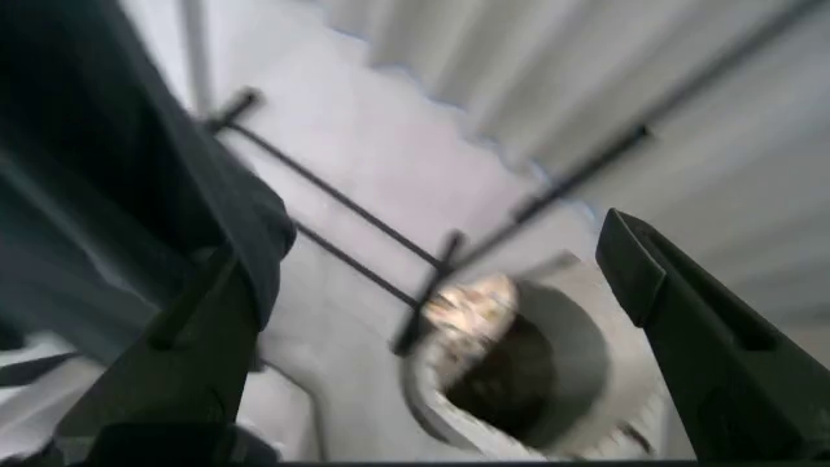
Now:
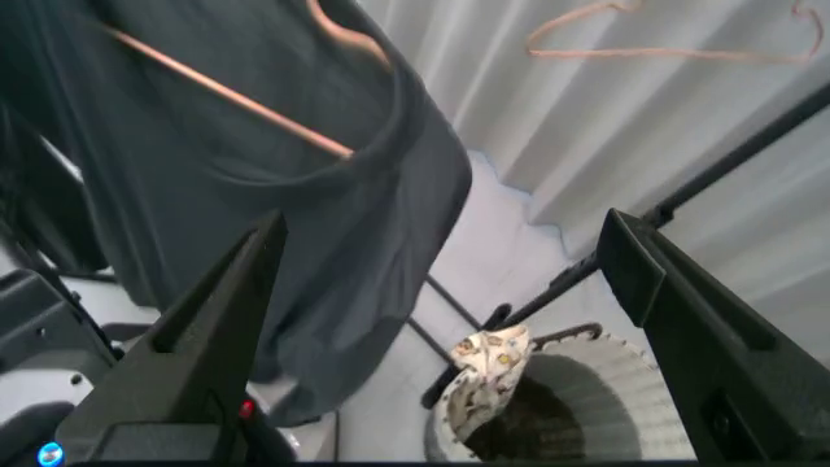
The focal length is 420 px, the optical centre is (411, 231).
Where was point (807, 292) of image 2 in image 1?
[731, 175]
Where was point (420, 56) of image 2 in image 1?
out of view
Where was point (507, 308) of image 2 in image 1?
[459, 235]
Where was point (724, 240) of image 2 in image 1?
[660, 135]
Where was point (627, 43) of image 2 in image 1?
out of view
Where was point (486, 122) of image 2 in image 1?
[406, 31]
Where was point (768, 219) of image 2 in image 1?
[701, 109]
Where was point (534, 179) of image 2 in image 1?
[466, 93]
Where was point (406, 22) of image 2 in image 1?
out of view
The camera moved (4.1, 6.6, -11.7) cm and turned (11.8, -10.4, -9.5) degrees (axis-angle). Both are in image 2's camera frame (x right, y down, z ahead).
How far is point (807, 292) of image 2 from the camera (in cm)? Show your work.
In image 1: (731, 175)
Lens distortion: too large to triangulate
Depth ≈ 108.5 cm
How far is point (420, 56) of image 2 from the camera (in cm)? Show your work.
In image 1: out of view, so can't triangulate
Depth ≈ 154.4 cm
